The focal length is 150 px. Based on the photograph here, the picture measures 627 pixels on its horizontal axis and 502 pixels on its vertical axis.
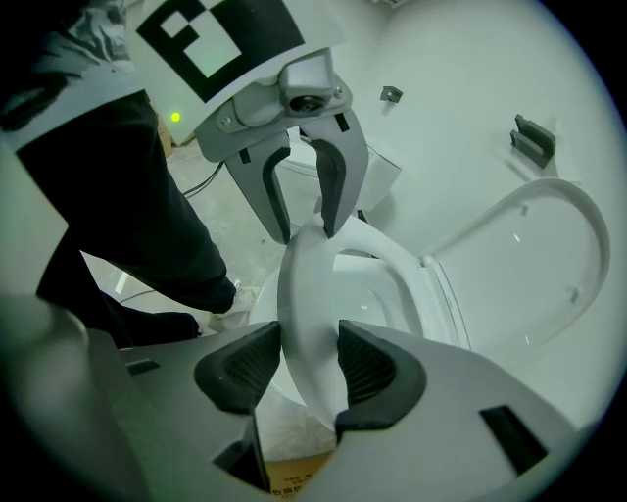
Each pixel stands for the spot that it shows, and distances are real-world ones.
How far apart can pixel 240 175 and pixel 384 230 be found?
1029 mm

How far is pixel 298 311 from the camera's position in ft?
0.354

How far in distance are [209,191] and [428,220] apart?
1.402 m

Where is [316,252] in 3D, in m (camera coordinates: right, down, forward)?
(0.005, 0.004, 0.143)

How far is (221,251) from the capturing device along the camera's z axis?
71.6 centimetres

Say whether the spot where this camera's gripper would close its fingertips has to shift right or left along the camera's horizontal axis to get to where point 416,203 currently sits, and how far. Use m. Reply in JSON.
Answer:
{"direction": "right", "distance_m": 0.601}

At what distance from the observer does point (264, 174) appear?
3.91 inches

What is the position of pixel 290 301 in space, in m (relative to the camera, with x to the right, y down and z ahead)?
(-0.016, 0.041, 0.111)

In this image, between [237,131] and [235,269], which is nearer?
[237,131]

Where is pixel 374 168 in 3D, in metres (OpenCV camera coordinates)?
(0.303, -0.387, 0.631)

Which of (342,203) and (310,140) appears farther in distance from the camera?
(342,203)

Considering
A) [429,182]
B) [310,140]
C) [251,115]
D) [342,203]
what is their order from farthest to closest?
[429,182] > [342,203] > [310,140] > [251,115]

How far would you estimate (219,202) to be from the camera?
0.888 m

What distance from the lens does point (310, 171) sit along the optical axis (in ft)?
2.183

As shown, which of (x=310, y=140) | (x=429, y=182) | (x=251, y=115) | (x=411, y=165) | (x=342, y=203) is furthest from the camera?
(x=411, y=165)

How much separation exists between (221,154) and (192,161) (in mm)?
1718

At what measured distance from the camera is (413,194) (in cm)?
73.8

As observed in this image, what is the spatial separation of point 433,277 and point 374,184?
535 millimetres

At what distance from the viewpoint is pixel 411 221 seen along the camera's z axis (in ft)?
2.447

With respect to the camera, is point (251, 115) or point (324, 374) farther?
point (324, 374)

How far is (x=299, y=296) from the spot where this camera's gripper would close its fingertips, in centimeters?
1.7

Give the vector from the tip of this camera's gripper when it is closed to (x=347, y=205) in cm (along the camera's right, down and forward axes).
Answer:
(3.9, -9.2, 2.1)

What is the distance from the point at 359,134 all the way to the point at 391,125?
133.3 centimetres

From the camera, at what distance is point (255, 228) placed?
852mm

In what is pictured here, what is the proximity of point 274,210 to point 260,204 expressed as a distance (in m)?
0.013

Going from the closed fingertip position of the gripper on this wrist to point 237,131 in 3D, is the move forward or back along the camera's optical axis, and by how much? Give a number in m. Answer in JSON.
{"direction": "back", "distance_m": 0.033}

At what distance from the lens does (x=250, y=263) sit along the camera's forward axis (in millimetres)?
725
